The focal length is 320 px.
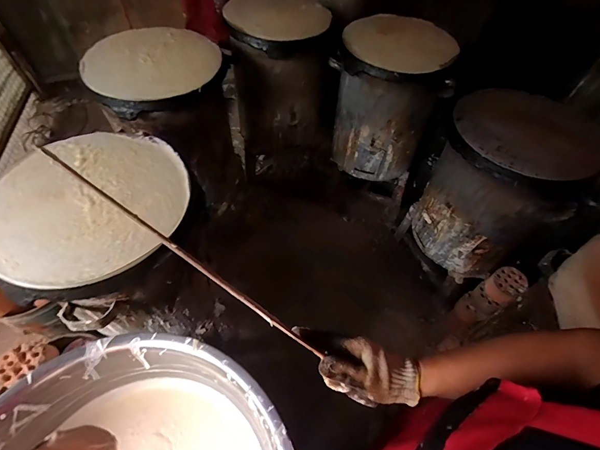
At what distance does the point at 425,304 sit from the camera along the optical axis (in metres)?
1.492

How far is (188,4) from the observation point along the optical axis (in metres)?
1.660

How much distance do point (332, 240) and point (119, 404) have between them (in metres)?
1.188

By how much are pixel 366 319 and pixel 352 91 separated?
992 millimetres

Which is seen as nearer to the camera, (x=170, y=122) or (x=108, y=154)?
(x=108, y=154)

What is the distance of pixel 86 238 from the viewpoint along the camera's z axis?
604 millimetres

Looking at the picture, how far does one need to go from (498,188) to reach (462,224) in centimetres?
21.3

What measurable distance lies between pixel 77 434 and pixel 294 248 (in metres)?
1.253

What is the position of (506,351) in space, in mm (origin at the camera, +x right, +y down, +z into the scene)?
(241, 148, 372)

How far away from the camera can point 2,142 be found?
1719mm

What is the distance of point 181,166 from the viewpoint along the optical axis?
724mm

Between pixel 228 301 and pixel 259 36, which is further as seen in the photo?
pixel 228 301

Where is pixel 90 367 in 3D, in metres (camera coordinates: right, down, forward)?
(-0.383, 0.261, 0.593)

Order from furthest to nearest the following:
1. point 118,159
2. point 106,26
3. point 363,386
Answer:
point 106,26, point 118,159, point 363,386

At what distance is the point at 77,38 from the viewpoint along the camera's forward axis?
5.967 feet

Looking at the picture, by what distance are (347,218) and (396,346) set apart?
686 mm

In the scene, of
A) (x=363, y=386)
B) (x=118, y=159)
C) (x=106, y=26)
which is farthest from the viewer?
(x=106, y=26)

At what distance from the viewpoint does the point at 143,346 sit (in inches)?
23.11

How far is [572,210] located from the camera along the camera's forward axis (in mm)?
869

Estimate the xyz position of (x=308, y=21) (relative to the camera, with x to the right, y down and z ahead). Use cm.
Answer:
(3.3, -75.3, 118.6)

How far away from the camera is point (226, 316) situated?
4.414 ft

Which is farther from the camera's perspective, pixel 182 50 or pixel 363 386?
pixel 182 50

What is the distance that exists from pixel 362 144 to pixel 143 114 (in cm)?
83.1
